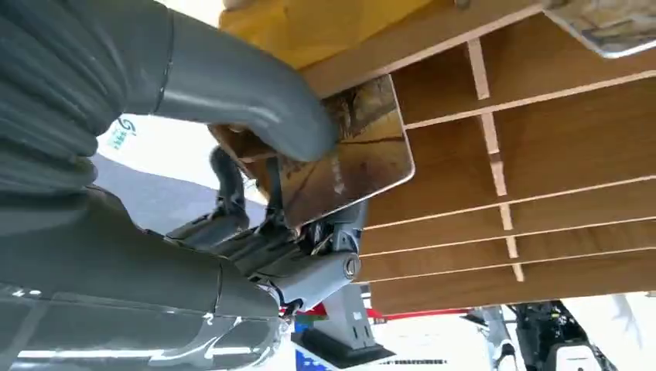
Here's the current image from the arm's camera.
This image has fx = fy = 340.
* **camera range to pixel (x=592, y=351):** 1.6 m
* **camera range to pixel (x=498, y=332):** 1.7 m
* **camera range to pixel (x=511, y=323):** 1.9 m
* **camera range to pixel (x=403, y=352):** 7.4 m
